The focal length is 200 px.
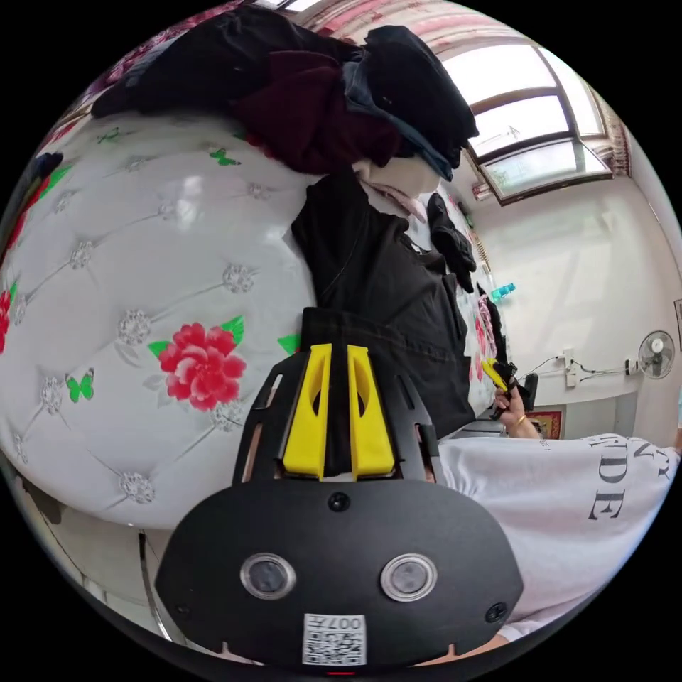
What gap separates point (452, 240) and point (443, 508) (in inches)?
33.22

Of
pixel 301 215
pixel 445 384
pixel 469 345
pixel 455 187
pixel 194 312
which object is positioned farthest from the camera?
pixel 455 187

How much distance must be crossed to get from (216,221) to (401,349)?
0.371 m

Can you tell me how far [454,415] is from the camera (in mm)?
508

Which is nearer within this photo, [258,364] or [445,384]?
[258,364]

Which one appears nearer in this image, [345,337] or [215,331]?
[215,331]

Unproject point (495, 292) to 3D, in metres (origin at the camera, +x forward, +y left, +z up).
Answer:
(1.618, -1.515, 0.553)

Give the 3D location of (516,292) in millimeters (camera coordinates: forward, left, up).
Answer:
(1519, -1741, 557)

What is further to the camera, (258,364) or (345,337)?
(345,337)

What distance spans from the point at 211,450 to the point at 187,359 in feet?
0.318

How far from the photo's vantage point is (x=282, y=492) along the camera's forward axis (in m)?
0.047

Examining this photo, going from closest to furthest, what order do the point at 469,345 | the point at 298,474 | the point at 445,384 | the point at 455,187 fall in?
1. the point at 298,474
2. the point at 445,384
3. the point at 469,345
4. the point at 455,187

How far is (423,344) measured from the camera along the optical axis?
443mm

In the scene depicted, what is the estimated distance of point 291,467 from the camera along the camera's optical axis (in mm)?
60

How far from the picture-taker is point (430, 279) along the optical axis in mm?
519

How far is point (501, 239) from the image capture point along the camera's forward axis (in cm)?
160.0

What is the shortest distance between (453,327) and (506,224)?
218.9 centimetres

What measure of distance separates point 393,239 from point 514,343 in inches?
74.98

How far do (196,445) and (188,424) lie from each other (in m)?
0.023

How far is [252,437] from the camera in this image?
68mm

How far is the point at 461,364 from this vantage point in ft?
1.920

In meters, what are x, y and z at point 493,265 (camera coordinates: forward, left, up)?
(1.711, -1.628, 0.896)

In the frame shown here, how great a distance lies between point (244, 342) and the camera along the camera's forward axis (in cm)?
21.1
